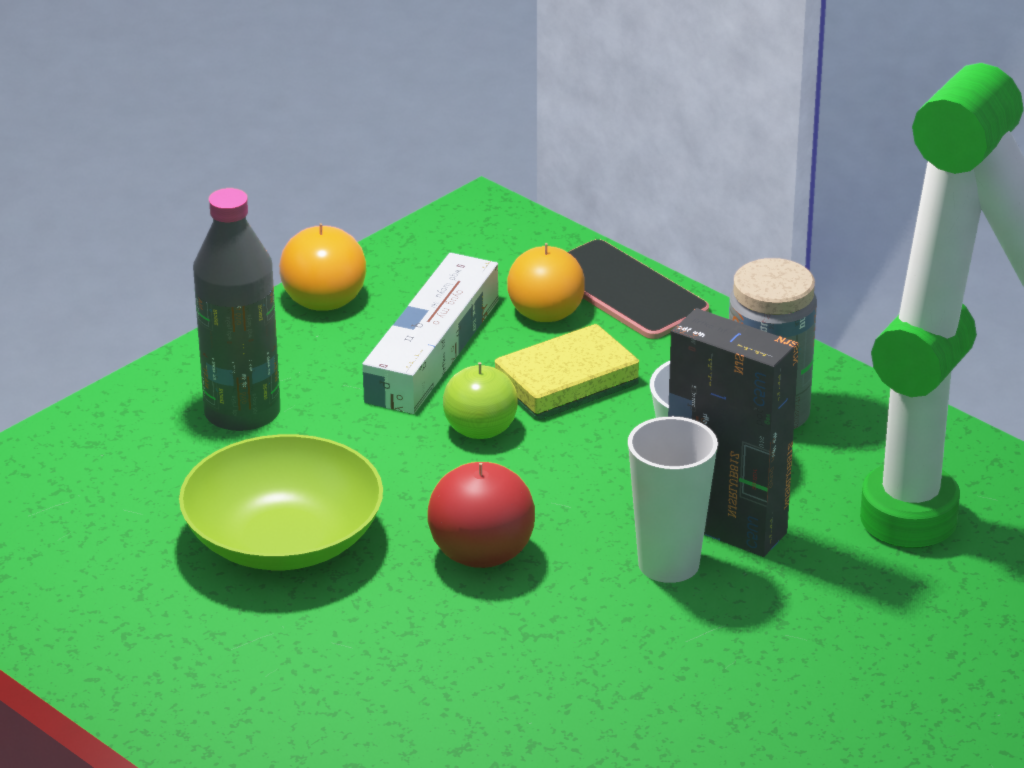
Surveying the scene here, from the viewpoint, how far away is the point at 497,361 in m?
2.492

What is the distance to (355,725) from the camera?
7.065 feet

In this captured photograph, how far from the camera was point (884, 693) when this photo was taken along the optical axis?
85.81 inches

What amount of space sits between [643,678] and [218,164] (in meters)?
2.537

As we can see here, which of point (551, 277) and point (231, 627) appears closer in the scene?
point (231, 627)

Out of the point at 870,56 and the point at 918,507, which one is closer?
the point at 918,507

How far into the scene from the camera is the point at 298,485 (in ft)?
7.784

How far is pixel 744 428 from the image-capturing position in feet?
7.404

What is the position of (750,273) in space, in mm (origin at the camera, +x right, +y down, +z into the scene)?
(191, -88, 2400)

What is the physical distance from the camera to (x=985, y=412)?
4057mm

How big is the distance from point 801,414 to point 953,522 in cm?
17.8

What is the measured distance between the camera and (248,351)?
241.2 centimetres

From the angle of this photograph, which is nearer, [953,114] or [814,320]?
[953,114]

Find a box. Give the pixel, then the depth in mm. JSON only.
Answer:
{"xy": [430, 333], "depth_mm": 2498}

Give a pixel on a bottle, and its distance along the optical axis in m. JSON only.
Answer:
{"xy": [236, 319], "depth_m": 2.392}

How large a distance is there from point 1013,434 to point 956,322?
1.824 m

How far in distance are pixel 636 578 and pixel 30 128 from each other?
2615 mm

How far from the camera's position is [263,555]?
2248mm

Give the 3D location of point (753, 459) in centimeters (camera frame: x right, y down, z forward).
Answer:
(18.2, 5.7, 226.7)
